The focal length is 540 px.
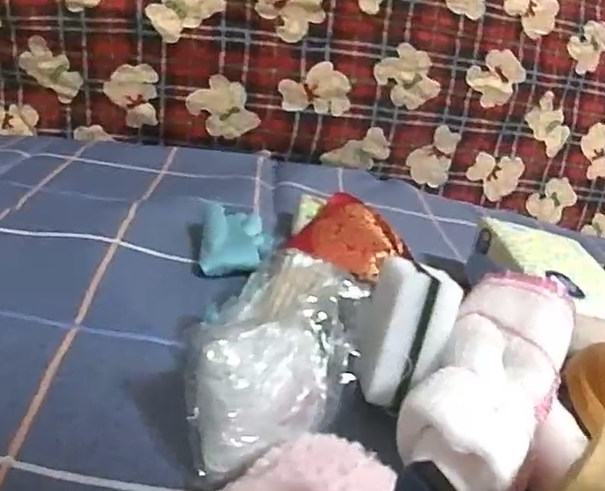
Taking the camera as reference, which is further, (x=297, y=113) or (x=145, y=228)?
(x=297, y=113)

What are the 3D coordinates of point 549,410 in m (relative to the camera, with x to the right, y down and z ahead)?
(0.109, 0.065, 0.204)

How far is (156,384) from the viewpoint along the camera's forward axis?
0.211 m

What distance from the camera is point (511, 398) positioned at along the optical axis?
0.594ft

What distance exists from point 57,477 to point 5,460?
0.067ft

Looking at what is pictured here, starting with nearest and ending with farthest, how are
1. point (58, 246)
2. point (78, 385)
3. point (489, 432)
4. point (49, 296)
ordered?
1. point (489, 432)
2. point (78, 385)
3. point (49, 296)
4. point (58, 246)

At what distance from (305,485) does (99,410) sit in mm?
94

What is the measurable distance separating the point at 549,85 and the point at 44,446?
2.066 feet

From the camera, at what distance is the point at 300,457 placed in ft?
0.490

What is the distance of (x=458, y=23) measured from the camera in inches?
20.86

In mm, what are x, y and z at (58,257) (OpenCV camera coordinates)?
(-143, 5, 291)

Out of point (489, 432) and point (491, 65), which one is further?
point (491, 65)

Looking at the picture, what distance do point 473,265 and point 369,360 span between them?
0.191 metres

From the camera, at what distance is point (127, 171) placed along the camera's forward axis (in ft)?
1.538

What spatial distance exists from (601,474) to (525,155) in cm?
55.4

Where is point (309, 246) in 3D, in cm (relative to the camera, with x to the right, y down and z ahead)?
(0.4, 0.0, 32.6)

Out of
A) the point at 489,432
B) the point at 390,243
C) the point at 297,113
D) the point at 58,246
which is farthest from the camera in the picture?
the point at 297,113

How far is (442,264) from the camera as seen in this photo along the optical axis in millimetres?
418

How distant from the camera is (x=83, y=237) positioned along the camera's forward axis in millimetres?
320

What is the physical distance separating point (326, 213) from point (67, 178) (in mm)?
227

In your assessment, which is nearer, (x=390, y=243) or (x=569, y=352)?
(x=569, y=352)

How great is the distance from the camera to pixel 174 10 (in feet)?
1.606

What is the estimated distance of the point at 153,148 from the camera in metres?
0.545
